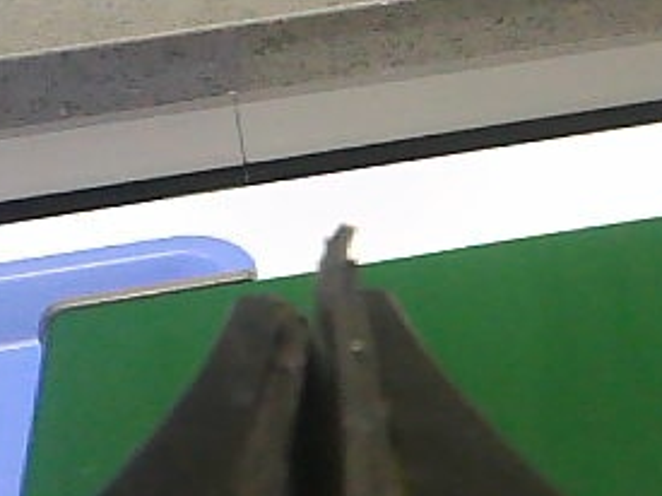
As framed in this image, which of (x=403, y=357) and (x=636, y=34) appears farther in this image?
(x=636, y=34)

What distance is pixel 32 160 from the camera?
59.8 centimetres

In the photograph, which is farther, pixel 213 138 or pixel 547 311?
pixel 213 138

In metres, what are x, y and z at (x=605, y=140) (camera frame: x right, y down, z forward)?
(0.142, -0.056, 0.616)

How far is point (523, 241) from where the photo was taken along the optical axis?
439 millimetres

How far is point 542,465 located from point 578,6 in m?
0.297

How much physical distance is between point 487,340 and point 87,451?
13.2 cm

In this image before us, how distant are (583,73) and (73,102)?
0.850 feet

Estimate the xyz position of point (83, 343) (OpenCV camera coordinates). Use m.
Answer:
(-0.086, 0.032, 0.417)

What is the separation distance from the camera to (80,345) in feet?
1.364

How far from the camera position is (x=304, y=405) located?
9.0cm

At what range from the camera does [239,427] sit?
84mm

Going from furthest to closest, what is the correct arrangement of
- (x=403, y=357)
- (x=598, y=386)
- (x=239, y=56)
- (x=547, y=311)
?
(x=239, y=56)
(x=547, y=311)
(x=598, y=386)
(x=403, y=357)

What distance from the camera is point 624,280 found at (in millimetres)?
416

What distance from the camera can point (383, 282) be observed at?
430 mm

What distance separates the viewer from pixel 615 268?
42.1 cm

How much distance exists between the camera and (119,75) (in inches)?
22.57

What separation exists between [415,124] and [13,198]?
0.693 ft

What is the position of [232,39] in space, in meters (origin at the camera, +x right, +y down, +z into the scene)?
(-0.048, -0.101, 0.570)

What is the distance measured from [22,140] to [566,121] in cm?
28.1

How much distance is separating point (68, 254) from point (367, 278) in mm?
159

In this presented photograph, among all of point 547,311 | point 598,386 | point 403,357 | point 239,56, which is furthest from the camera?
point 239,56
